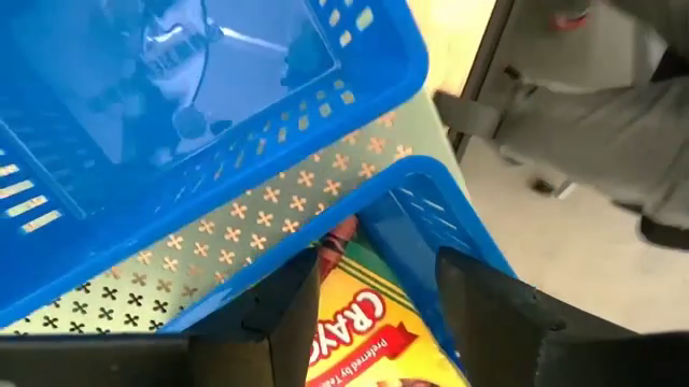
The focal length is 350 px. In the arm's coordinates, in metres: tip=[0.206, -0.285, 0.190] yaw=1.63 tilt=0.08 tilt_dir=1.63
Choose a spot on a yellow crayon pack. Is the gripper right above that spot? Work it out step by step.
Yellow crayon pack: at (361, 317)
Where the gripper would land: (372, 236)
Error right in the picture ≈ -0.005 m
Error up in the picture ≈ -0.026 m
Picture right, in the arm's axes = (cos(yaw), sin(yaw)) = (cos(1.63), sin(1.63)) = (-0.059, 0.998)
Picture up, in the arm's axes = (-sin(yaw), cos(yaw)) = (-0.998, -0.059)
Move = error right × picture right + error up × picture up = -0.005 × (-0.059, 0.998) + (-0.026) × (-0.998, -0.059) = (0.026, -0.003) m
New position = tip + move = (0.206, -0.285) + (0.026, -0.003) = (0.232, -0.288) m
Distance to move = √(0.026² + (-0.003)²) = 0.026 m
Lined up (within 0.02 m)? 0.026 ≥ 0.02, so no
